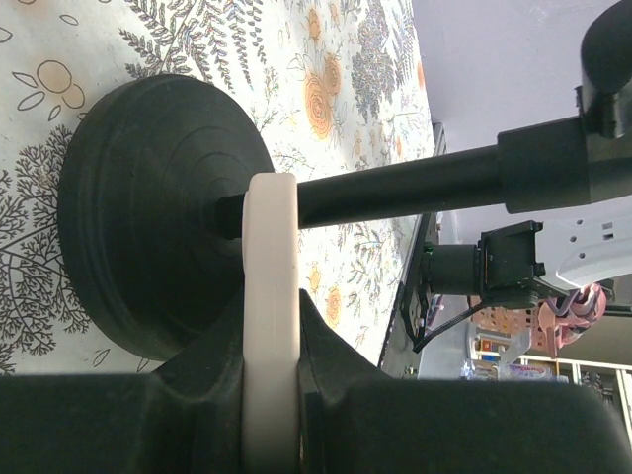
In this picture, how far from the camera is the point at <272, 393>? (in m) 0.083m
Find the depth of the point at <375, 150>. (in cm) 41.4cm
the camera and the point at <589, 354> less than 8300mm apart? yep
